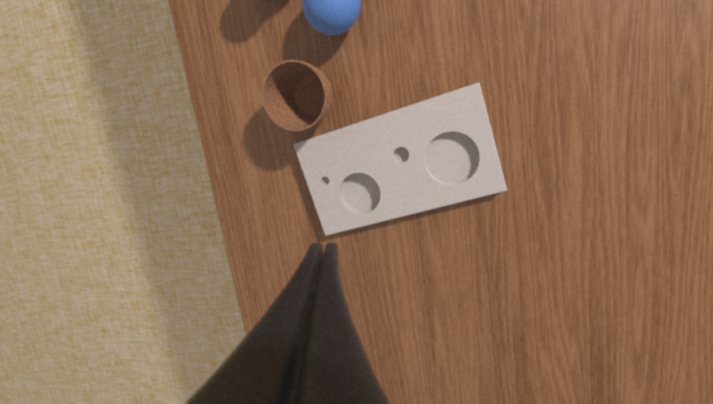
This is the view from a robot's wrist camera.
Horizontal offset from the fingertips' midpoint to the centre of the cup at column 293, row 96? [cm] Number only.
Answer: 9
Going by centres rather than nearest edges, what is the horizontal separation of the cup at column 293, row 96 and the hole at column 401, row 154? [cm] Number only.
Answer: 8
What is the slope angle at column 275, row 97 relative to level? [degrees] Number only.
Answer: 81
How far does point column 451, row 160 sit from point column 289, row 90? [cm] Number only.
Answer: 13
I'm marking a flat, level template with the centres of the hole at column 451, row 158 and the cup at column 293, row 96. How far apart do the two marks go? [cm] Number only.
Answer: 12
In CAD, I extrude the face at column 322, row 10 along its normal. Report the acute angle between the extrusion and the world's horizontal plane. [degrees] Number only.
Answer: 67
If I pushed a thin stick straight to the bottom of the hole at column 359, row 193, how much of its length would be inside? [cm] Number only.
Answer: 1
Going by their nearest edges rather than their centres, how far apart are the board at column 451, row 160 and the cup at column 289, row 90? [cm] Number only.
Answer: 1
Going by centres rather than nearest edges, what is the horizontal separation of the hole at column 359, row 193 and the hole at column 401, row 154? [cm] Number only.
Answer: 4
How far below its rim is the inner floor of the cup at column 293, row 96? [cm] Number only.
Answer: 4
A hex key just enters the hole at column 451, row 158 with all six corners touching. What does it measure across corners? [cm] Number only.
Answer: 4
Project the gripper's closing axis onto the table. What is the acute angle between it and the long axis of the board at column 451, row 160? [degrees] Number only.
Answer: 18
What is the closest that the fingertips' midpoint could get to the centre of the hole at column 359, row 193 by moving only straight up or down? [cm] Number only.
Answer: 5
